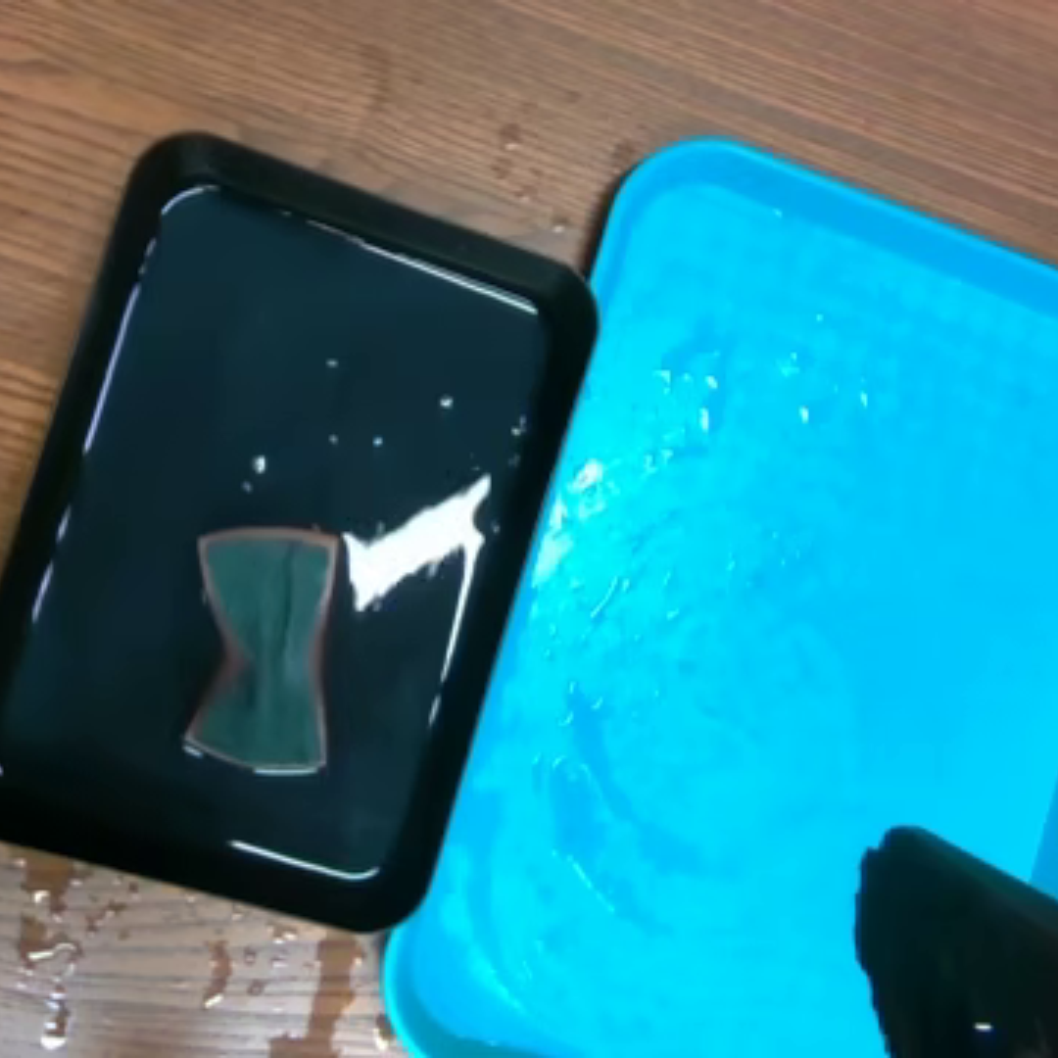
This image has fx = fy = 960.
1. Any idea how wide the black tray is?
193 mm
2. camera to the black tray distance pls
393 mm
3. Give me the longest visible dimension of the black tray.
280 mm
